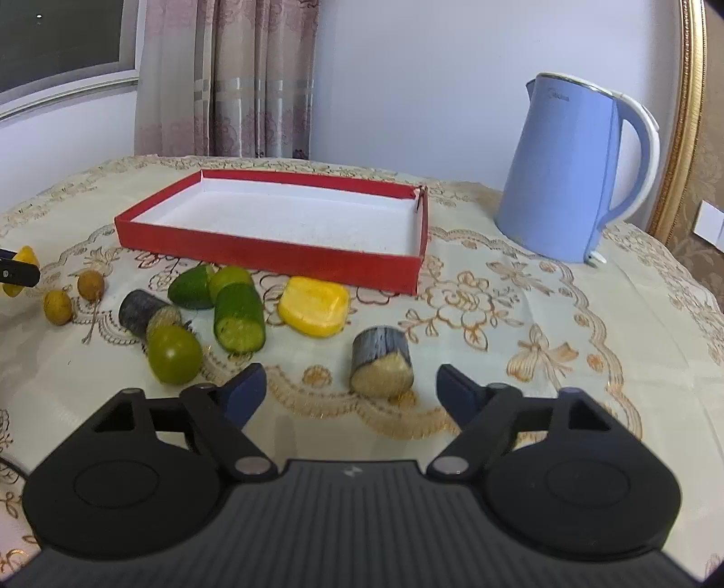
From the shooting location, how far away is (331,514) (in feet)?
0.147

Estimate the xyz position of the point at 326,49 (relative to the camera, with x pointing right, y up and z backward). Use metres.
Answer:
(-0.101, 0.942, -1.093)

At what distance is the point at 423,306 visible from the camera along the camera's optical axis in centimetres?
26.2

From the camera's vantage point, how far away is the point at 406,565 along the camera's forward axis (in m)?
0.034

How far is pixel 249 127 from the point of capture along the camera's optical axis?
93.5cm

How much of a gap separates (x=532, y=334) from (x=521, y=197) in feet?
0.719

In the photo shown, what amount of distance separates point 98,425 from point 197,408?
2.9cm

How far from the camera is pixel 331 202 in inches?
16.64

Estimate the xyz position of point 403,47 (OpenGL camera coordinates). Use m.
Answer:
(0.182, 0.832, -0.949)

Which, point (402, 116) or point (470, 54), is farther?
point (402, 116)

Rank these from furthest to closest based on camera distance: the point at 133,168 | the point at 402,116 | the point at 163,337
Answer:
the point at 402,116, the point at 133,168, the point at 163,337

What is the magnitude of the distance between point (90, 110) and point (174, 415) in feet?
3.763

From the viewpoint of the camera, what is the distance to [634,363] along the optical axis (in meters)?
0.212

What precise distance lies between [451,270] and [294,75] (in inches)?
42.91

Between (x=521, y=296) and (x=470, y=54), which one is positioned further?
(x=470, y=54)

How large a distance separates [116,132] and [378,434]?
1.162 metres

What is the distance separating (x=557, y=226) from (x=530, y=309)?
0.524 feet

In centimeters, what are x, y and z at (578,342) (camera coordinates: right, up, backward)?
(19.2, -4.7, -23.5)

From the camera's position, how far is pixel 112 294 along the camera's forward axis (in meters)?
0.242

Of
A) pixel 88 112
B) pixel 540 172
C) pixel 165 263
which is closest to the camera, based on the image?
pixel 165 263

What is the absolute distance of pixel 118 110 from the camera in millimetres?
783

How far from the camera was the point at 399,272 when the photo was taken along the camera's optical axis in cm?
26.0
